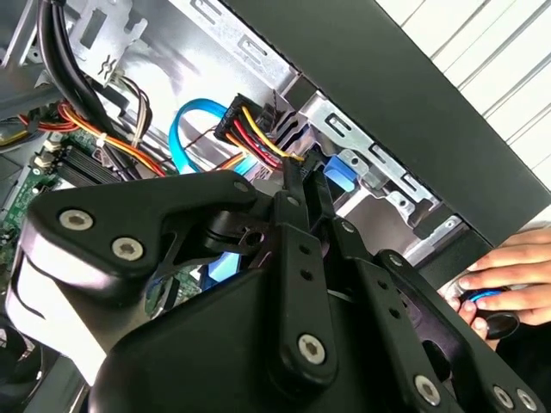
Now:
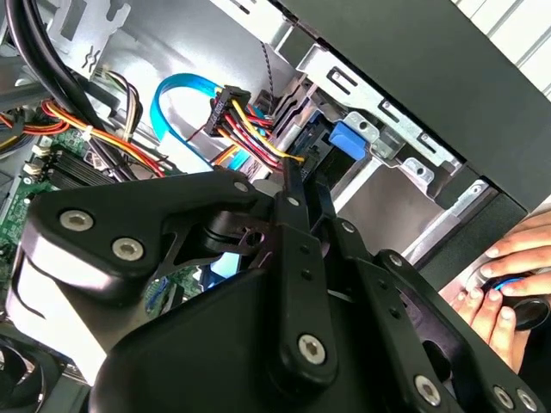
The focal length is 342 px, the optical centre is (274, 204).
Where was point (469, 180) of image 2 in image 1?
[445, 215]
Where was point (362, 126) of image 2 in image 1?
[353, 162]
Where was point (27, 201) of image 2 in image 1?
[35, 191]
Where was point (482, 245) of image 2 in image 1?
[453, 272]
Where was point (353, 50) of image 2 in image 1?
[349, 102]
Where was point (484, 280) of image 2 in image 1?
[462, 291]
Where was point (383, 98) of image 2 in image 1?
[373, 142]
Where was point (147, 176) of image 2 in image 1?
[151, 176]
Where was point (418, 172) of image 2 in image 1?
[401, 204]
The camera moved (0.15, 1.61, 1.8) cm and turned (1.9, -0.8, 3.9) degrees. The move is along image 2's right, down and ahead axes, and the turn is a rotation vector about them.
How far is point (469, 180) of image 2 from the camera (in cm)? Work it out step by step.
In image 1: (445, 215)
Lens distortion: small
Corrected for the turn = (445, 215) rotated by (-1.9, 0.8, -3.9) degrees = (452, 215)
Disparity in y = 215 - 180 = 35 px
Pixels from centre = 215 - 204 = 11 px
Depth = (focal length * move down - pixels from centre * move ahead) / disparity = (342 * 1.61 - 11 * 1.8) / 35 = (550.62 - 19.8) / 35 = 530.82 / 35 = 15.2 cm
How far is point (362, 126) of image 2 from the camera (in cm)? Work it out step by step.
In image 1: (353, 162)
Lens distortion: small
Corrected for the turn = (353, 162) rotated by (-1.9, 0.8, -3.9) degrees = (355, 168)
Disparity in y = 168 - 126 = 42 px
Pixels from centre = 168 - 204 = -36 px
Depth = (focal length * move down - pixels from centre * move ahead) / disparity = (342 * 1.61 - (-36) * 1.8) / 42 = (550.62 - (-64.8)) / 42 = 615.42 / 42 = 14.7 cm
